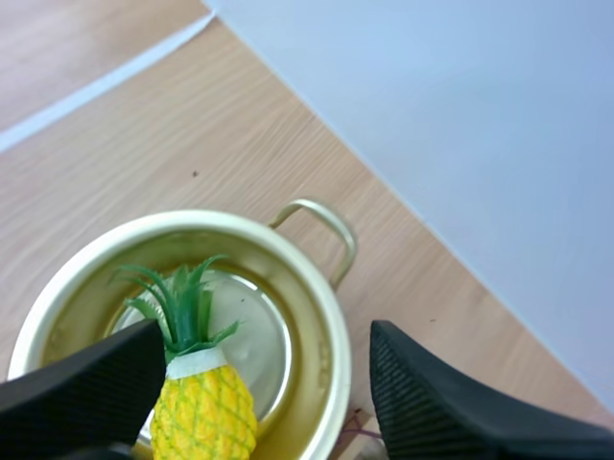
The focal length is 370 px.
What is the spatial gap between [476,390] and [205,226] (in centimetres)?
16.8

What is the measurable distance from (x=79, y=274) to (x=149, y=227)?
42 mm

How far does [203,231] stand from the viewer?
8.24 inches

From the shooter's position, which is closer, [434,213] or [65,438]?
[65,438]

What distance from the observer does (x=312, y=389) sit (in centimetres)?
21.6

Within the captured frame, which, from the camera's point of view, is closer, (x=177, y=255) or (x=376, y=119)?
(x=177, y=255)

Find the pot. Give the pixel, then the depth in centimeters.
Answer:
(326, 316), 20.3 centimeters

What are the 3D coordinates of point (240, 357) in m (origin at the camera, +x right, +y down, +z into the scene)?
(-0.048, 0.087, 0.258)

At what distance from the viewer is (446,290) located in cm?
31.2

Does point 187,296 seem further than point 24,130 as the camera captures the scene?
No

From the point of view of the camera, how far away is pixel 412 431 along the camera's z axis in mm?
78

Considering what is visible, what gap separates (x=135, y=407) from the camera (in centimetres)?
9.7

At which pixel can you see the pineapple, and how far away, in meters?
(202,408), 0.182 meters

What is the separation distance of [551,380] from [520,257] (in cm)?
11.4

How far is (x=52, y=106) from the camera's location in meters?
0.283

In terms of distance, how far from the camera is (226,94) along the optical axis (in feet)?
1.044

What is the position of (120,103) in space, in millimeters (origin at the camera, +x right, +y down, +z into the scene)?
(-151, -104, 295)

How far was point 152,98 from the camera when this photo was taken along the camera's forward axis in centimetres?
30.2

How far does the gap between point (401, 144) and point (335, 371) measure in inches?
7.63
